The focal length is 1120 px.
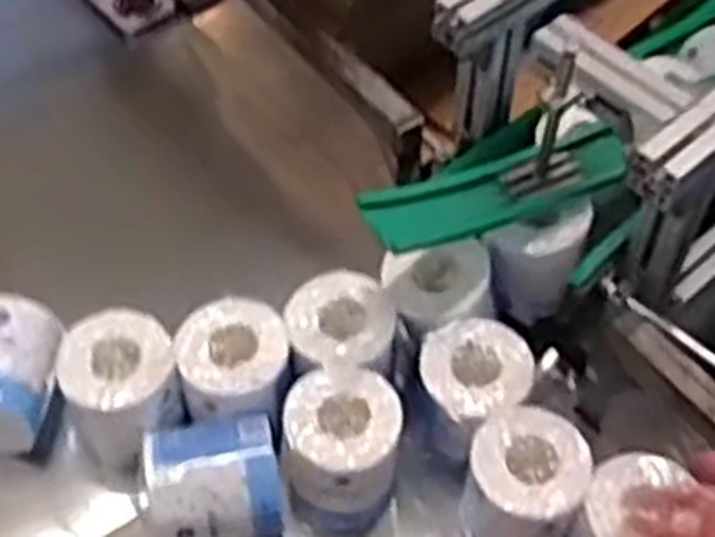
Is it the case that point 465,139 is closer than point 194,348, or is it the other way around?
point 194,348

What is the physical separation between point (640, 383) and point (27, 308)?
54.4 centimetres

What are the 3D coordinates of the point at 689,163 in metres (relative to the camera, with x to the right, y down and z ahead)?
(0.259, -0.082, 0.869)

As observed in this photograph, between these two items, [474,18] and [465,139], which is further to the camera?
[465,139]

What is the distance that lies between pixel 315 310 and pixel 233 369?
0.093 meters

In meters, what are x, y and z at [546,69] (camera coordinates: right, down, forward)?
(0.162, -0.171, 0.958)

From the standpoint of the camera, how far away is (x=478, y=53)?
3.388 feet

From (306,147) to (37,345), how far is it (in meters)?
0.378

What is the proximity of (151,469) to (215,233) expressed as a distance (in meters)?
1.359

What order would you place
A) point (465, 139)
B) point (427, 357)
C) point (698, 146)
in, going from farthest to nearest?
point (465, 139) > point (427, 357) > point (698, 146)

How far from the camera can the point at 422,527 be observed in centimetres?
104.4

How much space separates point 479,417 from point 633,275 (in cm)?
21.0

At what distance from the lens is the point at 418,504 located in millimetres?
1088

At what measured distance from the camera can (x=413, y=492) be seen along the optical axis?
109.8 cm

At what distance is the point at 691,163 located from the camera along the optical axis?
86.8 cm

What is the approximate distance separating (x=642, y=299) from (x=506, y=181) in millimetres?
167

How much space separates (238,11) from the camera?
1.233 meters

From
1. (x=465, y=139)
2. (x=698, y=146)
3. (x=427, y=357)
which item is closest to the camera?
(x=698, y=146)

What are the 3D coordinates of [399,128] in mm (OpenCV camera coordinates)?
(42, -139, 1114)

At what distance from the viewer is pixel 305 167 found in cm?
124.2

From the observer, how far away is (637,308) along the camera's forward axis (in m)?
1.006

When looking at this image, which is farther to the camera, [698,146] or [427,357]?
[427,357]

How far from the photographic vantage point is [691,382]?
0.918m
